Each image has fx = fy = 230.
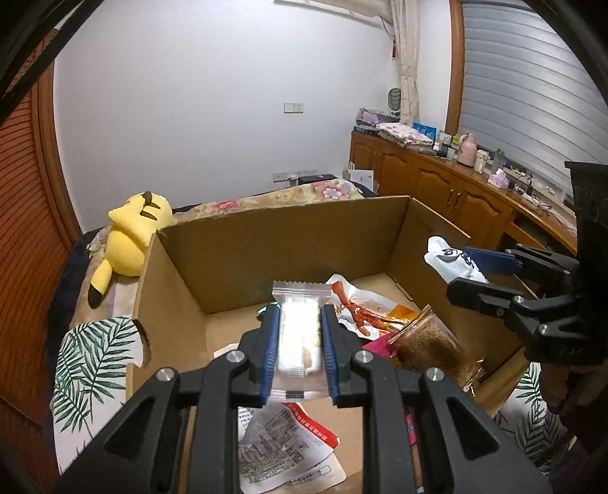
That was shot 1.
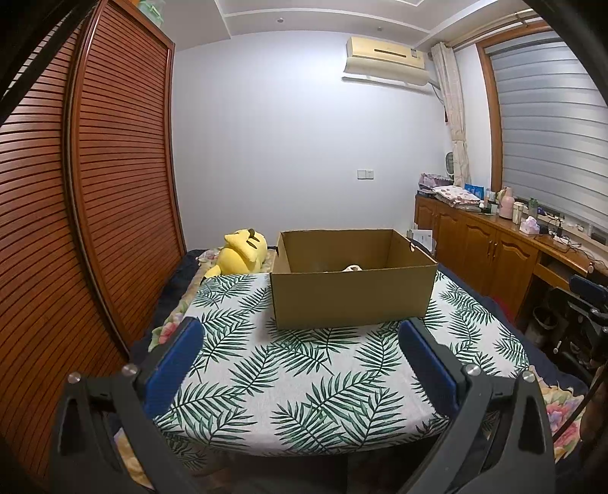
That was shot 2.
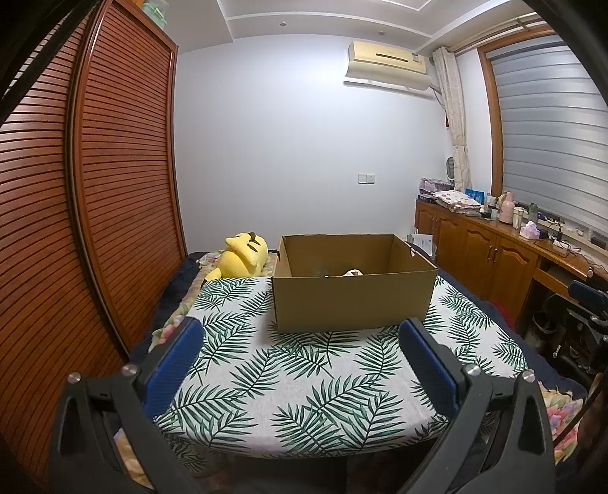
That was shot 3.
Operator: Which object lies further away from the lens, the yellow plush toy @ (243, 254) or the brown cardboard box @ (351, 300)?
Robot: My answer is the yellow plush toy.
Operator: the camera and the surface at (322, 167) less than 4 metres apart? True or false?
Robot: True.
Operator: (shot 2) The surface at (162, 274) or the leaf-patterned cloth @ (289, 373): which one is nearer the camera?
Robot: The closer one is the leaf-patterned cloth @ (289, 373).
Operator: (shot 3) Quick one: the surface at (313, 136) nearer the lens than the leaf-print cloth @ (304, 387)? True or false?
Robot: False.
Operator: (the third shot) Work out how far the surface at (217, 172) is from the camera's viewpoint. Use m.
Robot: 2.021 metres.
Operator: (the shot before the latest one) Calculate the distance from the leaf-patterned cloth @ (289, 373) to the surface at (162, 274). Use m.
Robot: Best guess: 0.935 metres.
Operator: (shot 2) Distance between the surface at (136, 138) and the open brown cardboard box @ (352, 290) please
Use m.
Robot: About 1.020 metres.
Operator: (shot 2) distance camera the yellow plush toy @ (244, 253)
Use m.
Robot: Depth: 1.094 metres.
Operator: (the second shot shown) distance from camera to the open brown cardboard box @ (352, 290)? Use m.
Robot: 0.387 metres.
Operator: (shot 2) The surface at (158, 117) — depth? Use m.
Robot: It's about 0.886 metres away.
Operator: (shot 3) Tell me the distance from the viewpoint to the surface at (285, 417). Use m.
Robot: It's about 0.252 metres away.
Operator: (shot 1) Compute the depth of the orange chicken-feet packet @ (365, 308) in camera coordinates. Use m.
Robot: I'd estimate 0.265 metres.
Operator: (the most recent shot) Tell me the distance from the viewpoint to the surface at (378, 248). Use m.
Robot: Its depth is about 0.608 metres.
